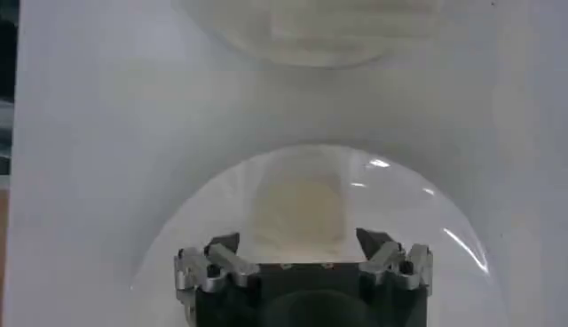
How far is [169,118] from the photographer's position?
255 mm

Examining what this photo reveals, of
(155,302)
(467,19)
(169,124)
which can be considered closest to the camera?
(155,302)

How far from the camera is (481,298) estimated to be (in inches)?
9.91

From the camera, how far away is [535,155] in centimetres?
27.7

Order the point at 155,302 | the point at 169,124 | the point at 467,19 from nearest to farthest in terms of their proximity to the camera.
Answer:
the point at 155,302
the point at 169,124
the point at 467,19

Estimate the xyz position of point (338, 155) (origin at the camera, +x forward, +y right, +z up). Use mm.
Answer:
(240, 43, 10)

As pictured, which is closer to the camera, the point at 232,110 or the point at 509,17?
the point at 232,110

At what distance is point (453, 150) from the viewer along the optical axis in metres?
0.27

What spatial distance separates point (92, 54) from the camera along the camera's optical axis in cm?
25.4

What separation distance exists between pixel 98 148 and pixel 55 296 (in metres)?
0.13

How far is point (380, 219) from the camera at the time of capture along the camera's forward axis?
0.830ft

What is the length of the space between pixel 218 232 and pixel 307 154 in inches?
3.83

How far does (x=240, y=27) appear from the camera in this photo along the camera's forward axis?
26.4 centimetres

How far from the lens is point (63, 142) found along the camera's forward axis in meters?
0.25

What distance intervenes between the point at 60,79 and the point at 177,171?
131 mm

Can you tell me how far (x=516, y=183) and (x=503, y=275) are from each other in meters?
0.09

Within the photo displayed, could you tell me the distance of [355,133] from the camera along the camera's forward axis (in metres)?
0.27

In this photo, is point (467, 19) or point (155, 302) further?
point (467, 19)

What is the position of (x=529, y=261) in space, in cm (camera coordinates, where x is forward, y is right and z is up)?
(27.0, 22.9, -8.8)

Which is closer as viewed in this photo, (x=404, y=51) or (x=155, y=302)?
(x=155, y=302)

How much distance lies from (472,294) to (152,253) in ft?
0.90

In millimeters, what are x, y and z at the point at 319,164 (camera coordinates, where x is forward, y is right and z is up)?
(242, 27, 2)

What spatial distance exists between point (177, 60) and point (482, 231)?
32.2cm
